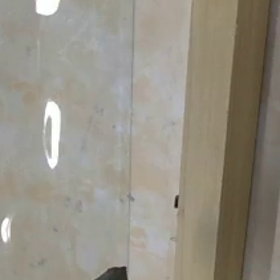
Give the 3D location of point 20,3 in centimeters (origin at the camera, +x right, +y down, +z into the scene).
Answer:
(-4.2, -5.0, 23.1)

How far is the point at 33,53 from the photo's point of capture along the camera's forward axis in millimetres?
230

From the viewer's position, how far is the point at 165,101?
18.9 centimetres

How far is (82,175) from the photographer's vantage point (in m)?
0.221

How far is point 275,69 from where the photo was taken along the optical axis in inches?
6.27

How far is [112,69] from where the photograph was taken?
0.666 feet

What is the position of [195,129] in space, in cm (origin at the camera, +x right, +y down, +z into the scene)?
(1.6, -0.3, 16.3)

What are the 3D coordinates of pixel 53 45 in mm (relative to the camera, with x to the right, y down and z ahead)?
(-29, -33, 222)

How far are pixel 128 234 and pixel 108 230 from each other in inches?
0.40

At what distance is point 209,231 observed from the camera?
0.164 metres

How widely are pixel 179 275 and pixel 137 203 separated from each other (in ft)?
0.115

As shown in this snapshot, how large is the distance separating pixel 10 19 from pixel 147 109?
0.247ft

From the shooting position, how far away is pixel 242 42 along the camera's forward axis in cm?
15.2

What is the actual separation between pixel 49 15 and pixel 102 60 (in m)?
0.030

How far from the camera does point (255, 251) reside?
171mm

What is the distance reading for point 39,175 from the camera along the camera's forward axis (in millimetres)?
240
